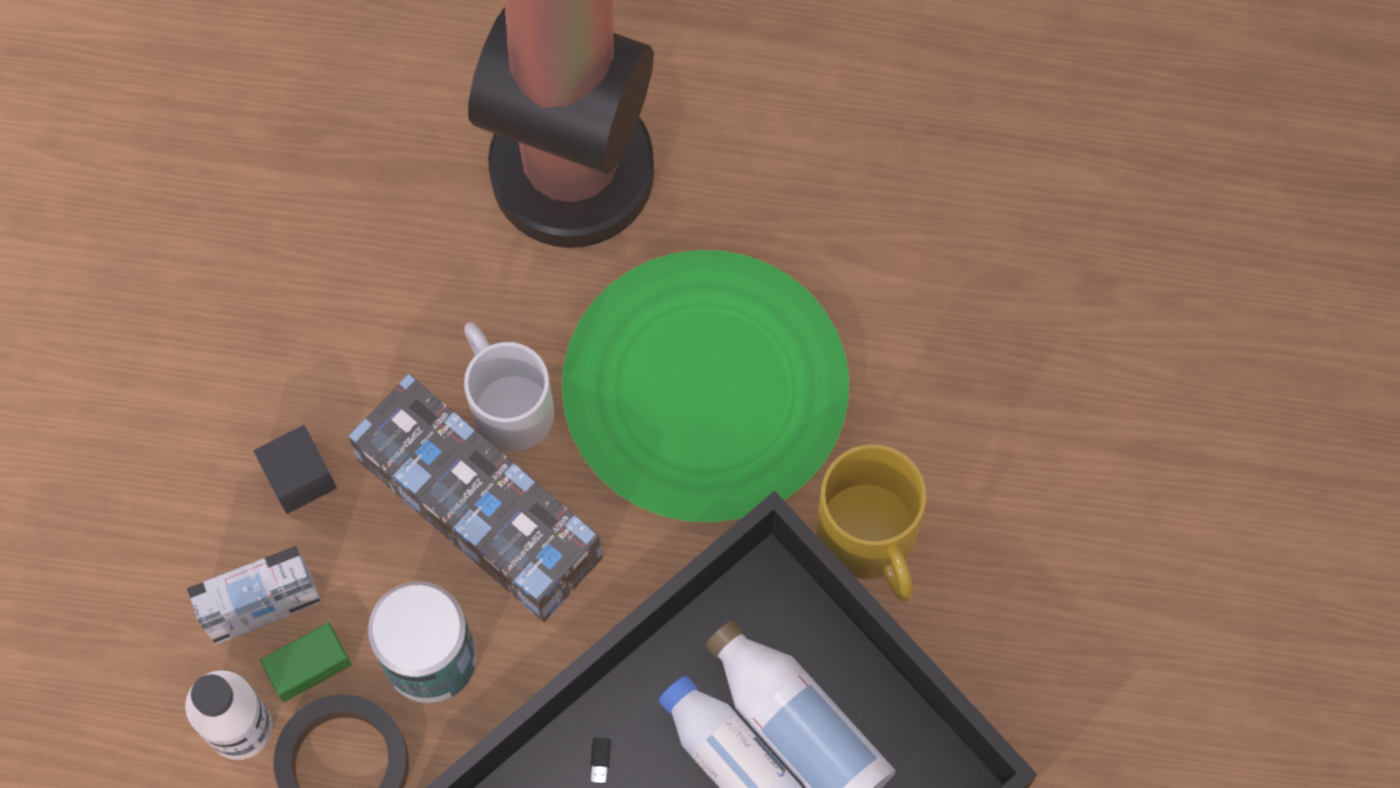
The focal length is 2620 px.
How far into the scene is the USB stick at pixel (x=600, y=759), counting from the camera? Close to 6.8 feet.
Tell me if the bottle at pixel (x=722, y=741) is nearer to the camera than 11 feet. Yes.
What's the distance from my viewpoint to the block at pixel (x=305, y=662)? Estimated at 6.8 feet.
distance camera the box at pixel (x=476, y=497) I'd say 6.8 feet.
